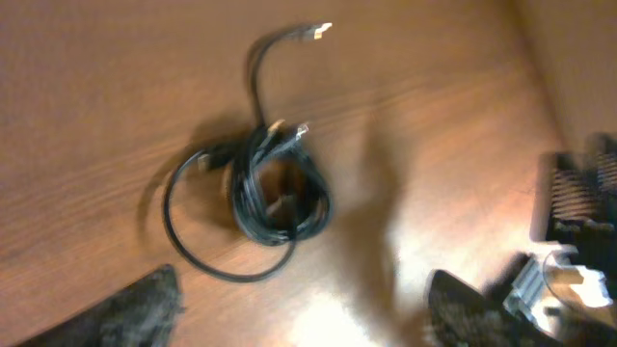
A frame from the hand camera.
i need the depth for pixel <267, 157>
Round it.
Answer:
29cm
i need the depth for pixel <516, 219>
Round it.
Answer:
54cm
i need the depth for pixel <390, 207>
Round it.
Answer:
38cm
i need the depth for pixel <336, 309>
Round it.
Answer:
32cm
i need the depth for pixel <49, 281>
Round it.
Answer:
21cm
